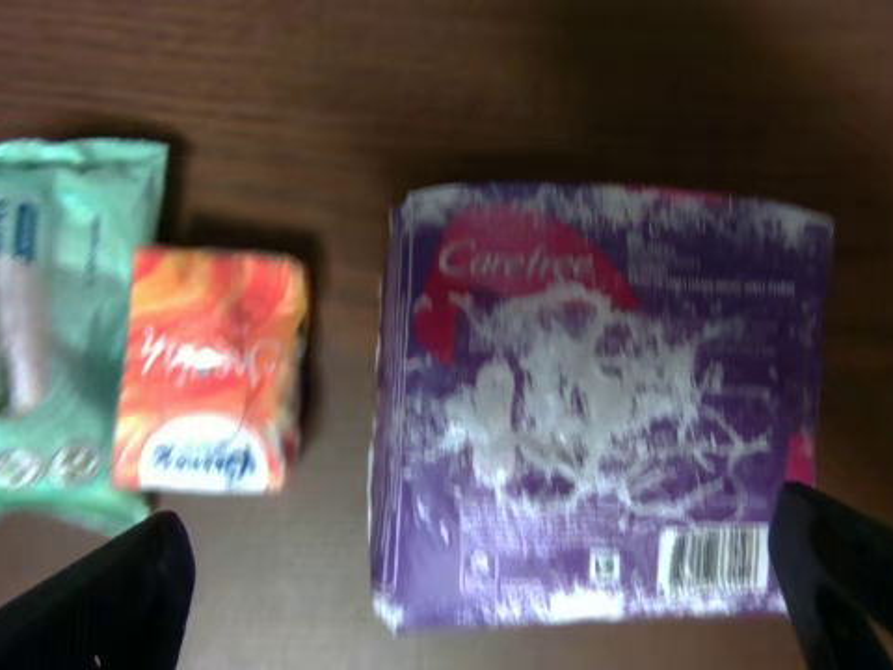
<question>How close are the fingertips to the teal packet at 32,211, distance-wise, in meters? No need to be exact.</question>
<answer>The teal packet at 32,211 lies roughly 0.16 m from the fingertips.</answer>
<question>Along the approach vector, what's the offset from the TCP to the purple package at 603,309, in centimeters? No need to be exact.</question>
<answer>The approach depth from the fingertips to the purple package at 603,309 is about 8 cm.</answer>
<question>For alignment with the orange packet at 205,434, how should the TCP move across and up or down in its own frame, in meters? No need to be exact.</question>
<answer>To center the orange packet at 205,434 on the tool axis, the gripper moves 0.08 m to the left and 0.03 m down.</answer>
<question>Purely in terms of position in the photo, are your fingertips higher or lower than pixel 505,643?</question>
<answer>The fingertips are higher in the photo.</answer>
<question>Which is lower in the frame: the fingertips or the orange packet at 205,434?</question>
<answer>The fingertips are lower in the frame.</answer>
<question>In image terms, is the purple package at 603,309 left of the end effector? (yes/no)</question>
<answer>No.</answer>
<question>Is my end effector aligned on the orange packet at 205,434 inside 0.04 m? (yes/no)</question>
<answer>No.</answer>
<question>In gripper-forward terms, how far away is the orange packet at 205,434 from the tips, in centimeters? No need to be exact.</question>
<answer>The gripper's remaining advance to be level with the orange packet at 205,434 is 7 cm.</answer>
